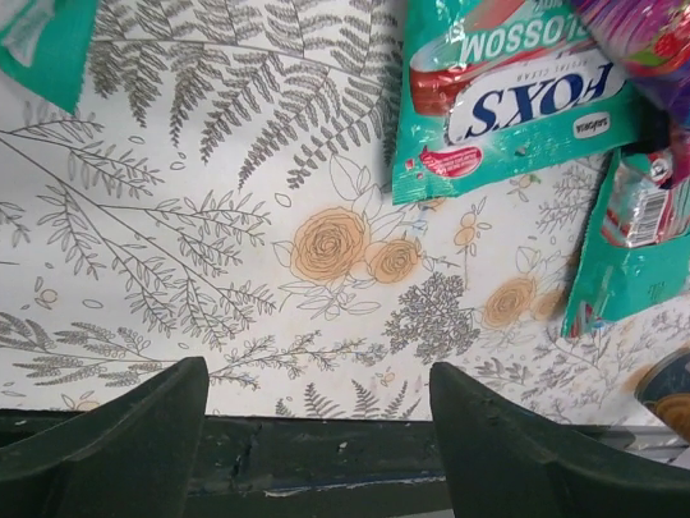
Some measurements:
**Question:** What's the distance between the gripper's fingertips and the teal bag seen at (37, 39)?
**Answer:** 11.9 cm away.

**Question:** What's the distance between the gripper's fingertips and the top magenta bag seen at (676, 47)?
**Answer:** 16.8 cm away.

